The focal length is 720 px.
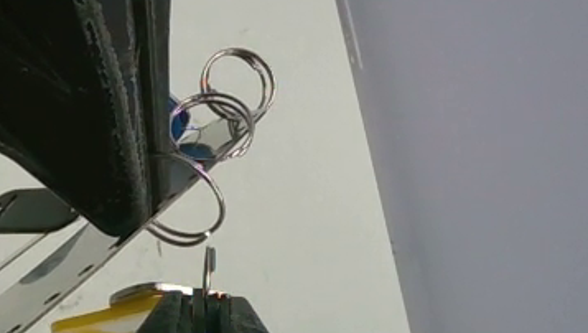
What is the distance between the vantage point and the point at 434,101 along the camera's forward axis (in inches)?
32.69

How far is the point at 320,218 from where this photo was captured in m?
0.711

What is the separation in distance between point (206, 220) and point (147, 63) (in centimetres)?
44.8

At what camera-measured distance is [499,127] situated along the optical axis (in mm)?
783

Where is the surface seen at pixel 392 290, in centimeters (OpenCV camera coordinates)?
(10.5, 13.5, 78.4)

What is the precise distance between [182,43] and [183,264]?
0.630ft

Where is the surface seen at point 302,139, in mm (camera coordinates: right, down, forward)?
(6, -26, 720)

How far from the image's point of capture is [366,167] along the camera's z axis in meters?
0.812

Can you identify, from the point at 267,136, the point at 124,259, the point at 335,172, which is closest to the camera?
the point at 124,259

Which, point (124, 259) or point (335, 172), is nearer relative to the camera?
point (124, 259)

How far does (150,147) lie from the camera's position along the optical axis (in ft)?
0.471

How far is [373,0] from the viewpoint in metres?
0.875

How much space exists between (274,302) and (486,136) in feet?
1.052

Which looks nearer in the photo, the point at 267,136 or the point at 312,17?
the point at 267,136

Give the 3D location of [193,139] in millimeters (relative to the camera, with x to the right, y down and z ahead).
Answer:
(-26, -7, 185)

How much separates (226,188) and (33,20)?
490 mm

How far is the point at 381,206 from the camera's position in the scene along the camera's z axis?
2.763ft

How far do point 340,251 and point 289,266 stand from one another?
0.090 meters

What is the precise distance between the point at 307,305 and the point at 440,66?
329mm

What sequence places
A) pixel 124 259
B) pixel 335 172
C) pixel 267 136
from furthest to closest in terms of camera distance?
pixel 335 172, pixel 267 136, pixel 124 259

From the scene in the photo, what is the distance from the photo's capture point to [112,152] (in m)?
0.134

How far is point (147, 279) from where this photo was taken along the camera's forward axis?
0.507m

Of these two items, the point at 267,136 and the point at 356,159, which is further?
the point at 356,159
